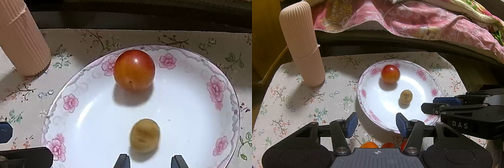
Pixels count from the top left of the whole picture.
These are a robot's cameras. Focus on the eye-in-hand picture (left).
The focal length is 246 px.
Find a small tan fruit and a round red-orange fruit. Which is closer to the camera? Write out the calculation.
Small tan fruit: pixel (145, 135), depth ≈ 20.6 cm
Round red-orange fruit: pixel (135, 71), depth ≈ 22.8 cm
Depths: 20.6 < 22.8
Closer to the camera: small tan fruit
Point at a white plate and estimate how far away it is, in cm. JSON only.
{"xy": [180, 106], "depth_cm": 24.1}
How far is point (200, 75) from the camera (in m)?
0.24
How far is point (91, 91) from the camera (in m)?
0.26
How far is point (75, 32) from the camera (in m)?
0.34
